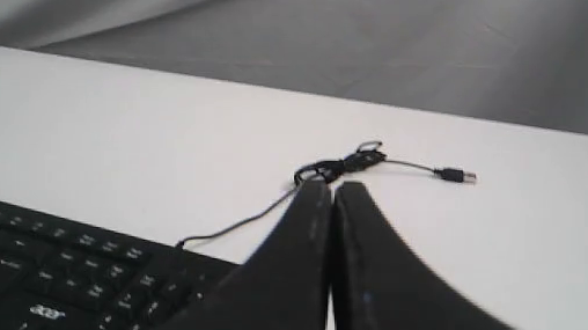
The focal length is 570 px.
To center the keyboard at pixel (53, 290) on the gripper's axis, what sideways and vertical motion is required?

left 6.5 in, down 6.5 in

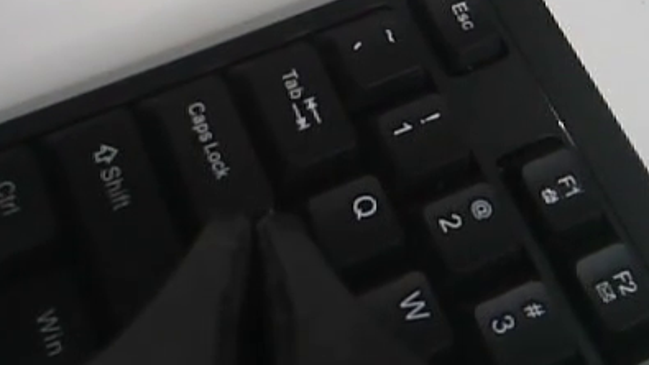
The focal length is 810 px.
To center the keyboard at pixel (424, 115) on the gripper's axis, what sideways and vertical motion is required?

right 1.3 in, up 0.6 in

